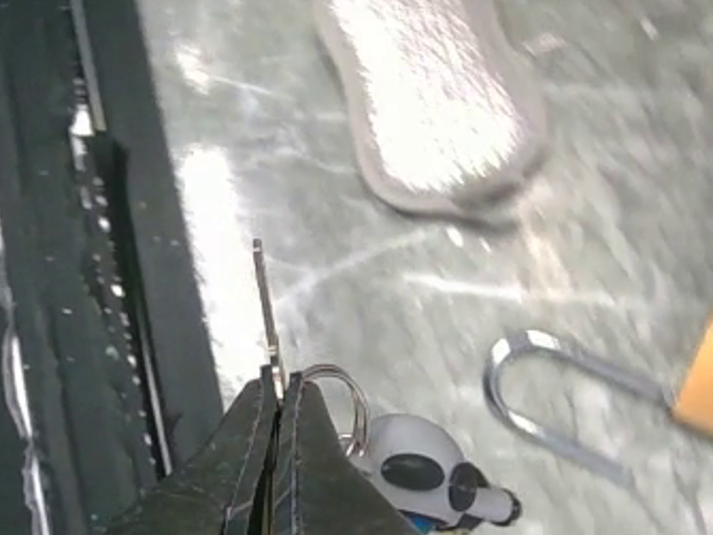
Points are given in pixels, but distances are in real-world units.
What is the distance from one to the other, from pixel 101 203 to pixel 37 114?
6.8cm

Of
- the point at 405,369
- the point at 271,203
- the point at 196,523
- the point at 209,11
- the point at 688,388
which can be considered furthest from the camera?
the point at 209,11

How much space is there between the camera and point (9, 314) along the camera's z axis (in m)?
0.438

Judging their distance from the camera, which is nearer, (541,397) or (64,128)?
(541,397)

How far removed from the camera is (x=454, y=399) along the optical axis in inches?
15.76

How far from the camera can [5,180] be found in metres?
0.457

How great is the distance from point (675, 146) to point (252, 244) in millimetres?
214

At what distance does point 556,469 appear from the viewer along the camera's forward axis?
0.387 metres

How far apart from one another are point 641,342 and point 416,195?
0.126m

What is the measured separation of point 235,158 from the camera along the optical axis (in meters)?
0.445

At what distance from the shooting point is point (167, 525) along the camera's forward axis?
0.083 m

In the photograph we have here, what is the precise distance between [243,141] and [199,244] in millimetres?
60

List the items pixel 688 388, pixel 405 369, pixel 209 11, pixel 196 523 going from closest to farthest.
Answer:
pixel 196 523, pixel 688 388, pixel 405 369, pixel 209 11

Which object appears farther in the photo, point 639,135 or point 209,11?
point 209,11

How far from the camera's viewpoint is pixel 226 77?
0.457 meters

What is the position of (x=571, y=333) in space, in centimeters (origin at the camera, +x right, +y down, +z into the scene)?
(10.1, 3.1, 40.0)

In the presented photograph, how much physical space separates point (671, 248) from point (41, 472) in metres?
0.330

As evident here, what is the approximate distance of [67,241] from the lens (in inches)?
17.52

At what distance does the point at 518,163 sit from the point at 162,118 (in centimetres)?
19.2

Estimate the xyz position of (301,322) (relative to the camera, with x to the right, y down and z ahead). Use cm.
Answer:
(-2.8, 2.8, 41.9)

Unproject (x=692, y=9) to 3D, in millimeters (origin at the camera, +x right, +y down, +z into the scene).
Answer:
(167, -128, 429)

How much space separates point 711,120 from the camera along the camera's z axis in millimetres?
415

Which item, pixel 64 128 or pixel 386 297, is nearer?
pixel 386 297
